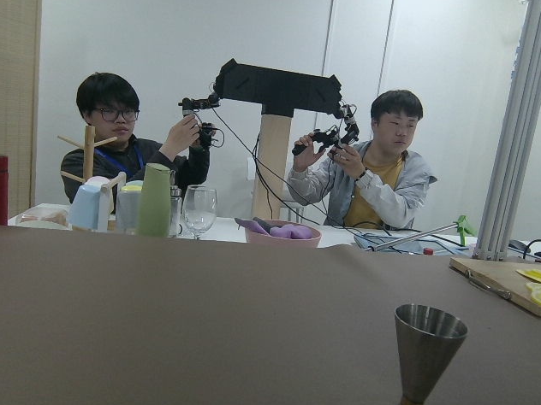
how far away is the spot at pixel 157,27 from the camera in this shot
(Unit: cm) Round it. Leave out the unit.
240
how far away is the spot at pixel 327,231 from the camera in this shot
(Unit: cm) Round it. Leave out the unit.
146
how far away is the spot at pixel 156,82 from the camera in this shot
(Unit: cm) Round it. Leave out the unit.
246
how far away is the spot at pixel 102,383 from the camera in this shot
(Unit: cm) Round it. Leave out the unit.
34
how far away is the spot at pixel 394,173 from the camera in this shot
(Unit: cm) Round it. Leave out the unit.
167
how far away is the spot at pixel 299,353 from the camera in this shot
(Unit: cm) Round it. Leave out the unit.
42
